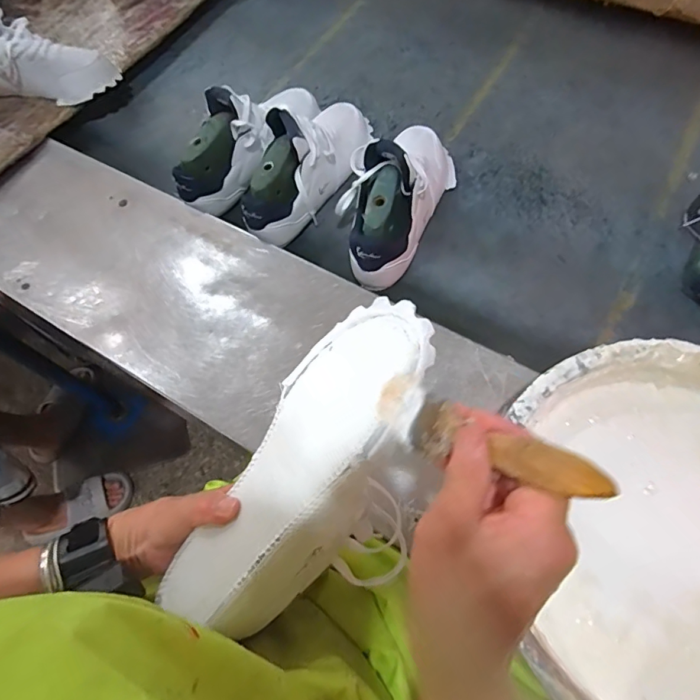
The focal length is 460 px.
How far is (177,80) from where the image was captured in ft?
2.688

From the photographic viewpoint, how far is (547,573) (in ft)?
0.663

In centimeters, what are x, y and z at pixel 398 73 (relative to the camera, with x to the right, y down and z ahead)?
(8.4, -48.0, 80.4)

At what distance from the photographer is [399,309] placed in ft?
1.109

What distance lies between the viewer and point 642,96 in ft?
2.467

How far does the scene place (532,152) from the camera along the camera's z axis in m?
0.712

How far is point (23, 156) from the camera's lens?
2.369 ft

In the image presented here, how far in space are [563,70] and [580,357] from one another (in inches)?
24.16

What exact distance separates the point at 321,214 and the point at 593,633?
0.596 metres

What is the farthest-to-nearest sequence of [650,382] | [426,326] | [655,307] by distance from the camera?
[655,307] > [650,382] > [426,326]

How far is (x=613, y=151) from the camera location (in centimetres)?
70.9

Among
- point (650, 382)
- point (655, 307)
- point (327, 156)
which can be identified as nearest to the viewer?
point (650, 382)

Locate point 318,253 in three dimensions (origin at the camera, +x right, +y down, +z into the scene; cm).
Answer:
(-4.6, -14.2, 68.2)

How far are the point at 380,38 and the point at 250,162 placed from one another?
1.310 feet

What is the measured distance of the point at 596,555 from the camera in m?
0.405

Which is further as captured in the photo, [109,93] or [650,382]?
[109,93]

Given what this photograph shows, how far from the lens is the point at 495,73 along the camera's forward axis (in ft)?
2.604

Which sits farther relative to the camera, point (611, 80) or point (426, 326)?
point (611, 80)

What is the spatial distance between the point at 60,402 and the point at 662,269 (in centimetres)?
135.8

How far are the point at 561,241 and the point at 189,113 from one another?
63.5 centimetres

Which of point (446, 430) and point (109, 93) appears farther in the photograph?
point (109, 93)

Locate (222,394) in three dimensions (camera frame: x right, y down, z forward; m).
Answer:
(-0.151, 0.052, 0.549)

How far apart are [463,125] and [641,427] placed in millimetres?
541
